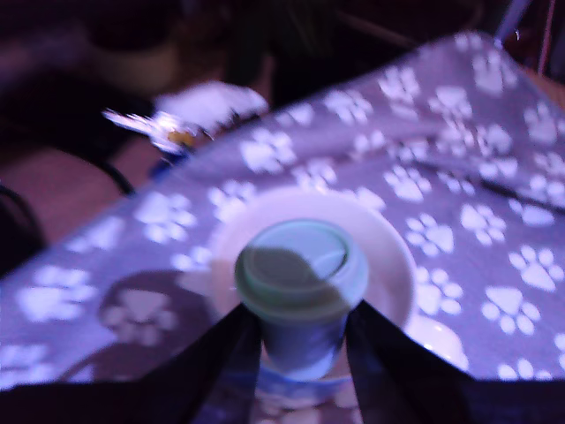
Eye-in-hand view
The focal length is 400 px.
- Compare the spot at (351, 337) with the spot at (135, 225): which one is closer to the camera?
a: the spot at (135, 225)
b: the spot at (351, 337)
- b
- how far away is the spot at (182, 217) from the camera in this shot
a: 1.1 inches
b: 4.7 inches
c: 9.7 inches
d: 2.2 inches
- c
- Nearer to camera: the spot at (532, 165), or the spot at (97, 331)?
a: the spot at (97, 331)
b: the spot at (532, 165)
- a
- Tell me the distance between the spot at (532, 165) and the spot at (160, 284).
a: 10.3 inches
b: 3.9 inches
c: 6.4 inches
- a
- camera distance: the spot at (160, 284) less than the spot at (455, 102)?
a: No
b: Yes
- b
- Tell me how far it is between the spot at (97, 331) and the spot at (135, 225).
a: 5.0 inches
b: 1.2 inches
c: 2.5 inches
d: 0.6 inches
- c
- Distance, the spot at (351, 337) to the spot at (182, 217)?
a: 29.9 inches
b: 64.3 inches
c: 13.9 inches
d: 6.5 inches
- d
